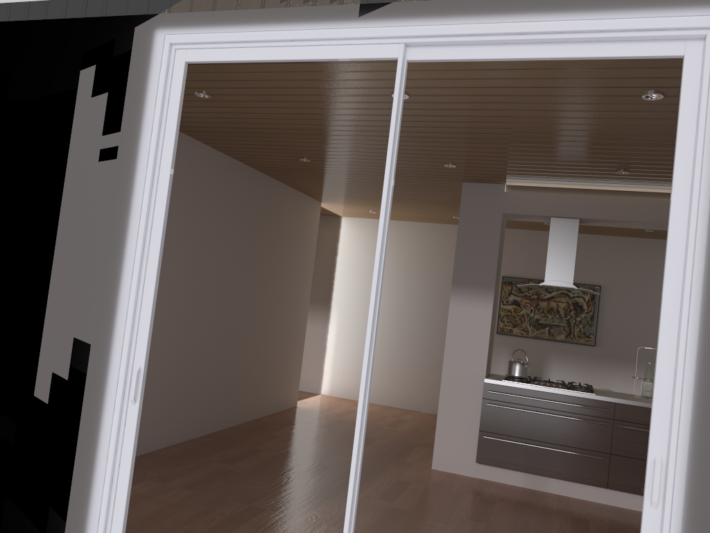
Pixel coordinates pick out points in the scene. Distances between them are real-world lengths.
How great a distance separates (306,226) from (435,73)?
4727 mm

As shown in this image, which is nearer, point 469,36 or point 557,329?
point 469,36

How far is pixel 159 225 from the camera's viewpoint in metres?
2.82

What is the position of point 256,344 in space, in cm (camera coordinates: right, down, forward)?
(-109, 86, 680)

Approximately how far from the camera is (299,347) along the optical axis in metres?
7.96

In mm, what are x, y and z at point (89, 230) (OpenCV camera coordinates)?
(-1256, -169, 2905)

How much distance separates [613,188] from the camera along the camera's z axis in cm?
537

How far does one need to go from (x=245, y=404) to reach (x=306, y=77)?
422 centimetres

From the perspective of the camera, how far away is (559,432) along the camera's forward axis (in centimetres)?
531

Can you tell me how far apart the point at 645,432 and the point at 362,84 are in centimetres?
373

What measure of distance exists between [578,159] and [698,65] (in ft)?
8.02

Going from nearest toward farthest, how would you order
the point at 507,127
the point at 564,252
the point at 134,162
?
the point at 134,162 → the point at 507,127 → the point at 564,252

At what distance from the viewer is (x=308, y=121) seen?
439 cm

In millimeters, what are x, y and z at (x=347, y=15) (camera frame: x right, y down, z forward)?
(-33, -1049, 2573)

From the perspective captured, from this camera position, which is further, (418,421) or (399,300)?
(399,300)

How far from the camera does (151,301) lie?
279 centimetres

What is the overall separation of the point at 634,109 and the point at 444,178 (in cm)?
249

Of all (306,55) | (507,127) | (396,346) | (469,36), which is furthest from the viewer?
(396,346)

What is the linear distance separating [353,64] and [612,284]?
6.05m

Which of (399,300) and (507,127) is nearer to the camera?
(507,127)

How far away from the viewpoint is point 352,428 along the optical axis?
707cm

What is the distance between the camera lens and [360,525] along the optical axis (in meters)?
4.06

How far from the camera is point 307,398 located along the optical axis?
8.78m
